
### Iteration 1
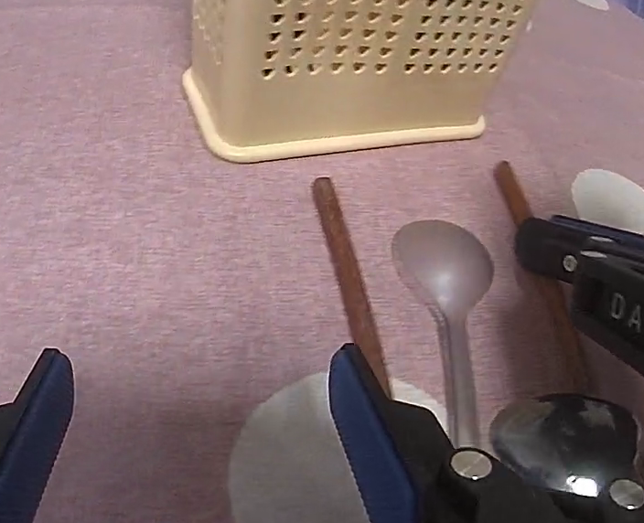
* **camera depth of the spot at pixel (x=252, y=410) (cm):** 14.8
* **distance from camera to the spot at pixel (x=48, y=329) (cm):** 14.6
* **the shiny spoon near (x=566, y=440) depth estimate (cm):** 14.4

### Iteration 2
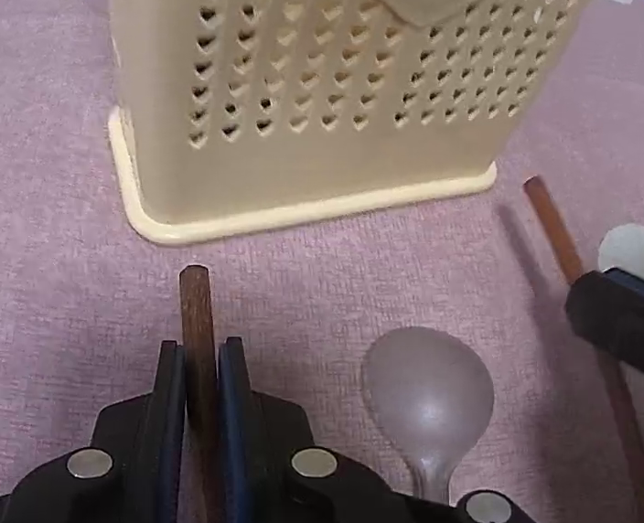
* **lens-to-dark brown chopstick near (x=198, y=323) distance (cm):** 13.4
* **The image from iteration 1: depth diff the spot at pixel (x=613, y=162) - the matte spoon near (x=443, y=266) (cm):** 7.8

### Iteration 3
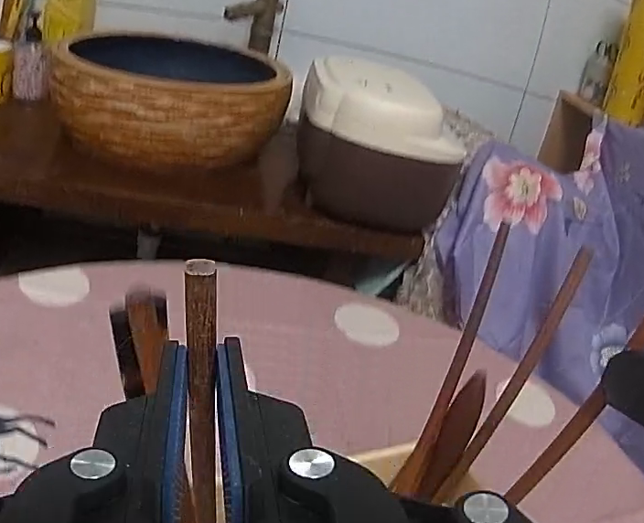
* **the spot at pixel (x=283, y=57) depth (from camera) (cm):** 109.1
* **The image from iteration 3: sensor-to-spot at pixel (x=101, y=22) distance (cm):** 97.5

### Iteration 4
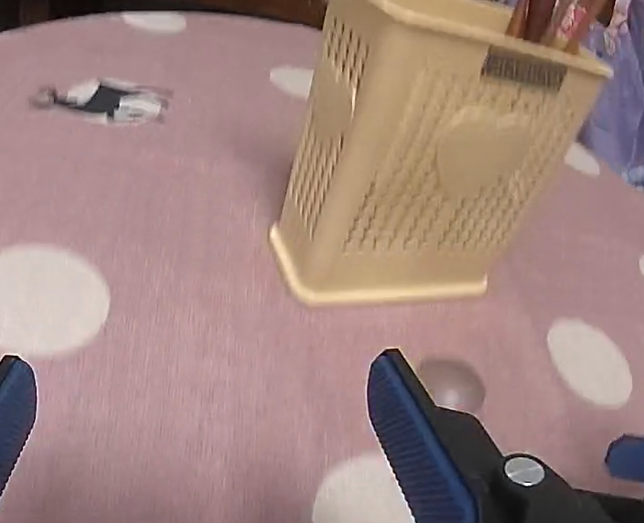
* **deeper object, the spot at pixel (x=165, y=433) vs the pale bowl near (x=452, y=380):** pale bowl near (x=452, y=380)
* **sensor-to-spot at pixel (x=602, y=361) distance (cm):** 32.8
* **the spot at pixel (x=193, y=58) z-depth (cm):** 48.3
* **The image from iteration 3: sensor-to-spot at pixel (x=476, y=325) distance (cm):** 24.1
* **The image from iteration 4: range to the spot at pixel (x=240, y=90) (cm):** 45.7
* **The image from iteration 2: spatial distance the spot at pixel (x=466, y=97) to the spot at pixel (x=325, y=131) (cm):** 4.4
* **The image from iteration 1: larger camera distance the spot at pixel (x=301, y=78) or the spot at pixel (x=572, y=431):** spot at pixel (x=301, y=78)
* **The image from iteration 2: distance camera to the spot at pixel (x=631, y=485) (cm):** 14.5
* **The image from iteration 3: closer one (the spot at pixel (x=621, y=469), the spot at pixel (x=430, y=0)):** spot at pixel (x=621, y=469)
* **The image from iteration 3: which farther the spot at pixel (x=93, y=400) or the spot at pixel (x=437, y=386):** spot at pixel (x=437, y=386)
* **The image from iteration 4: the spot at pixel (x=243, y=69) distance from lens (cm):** 49.2
